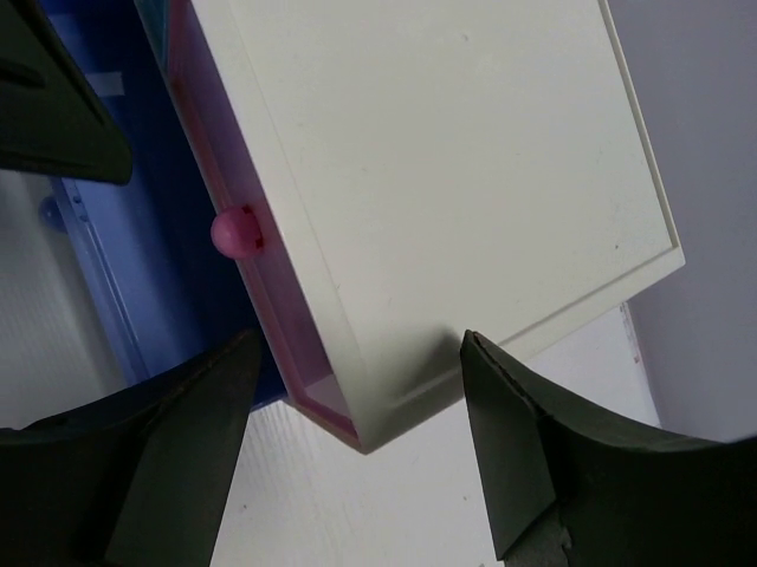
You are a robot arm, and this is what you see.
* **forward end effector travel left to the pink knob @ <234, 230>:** 0.031 meters.
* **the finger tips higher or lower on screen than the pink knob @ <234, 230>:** Lower.
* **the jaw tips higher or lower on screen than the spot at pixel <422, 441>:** Higher.
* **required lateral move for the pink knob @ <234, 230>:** Left.
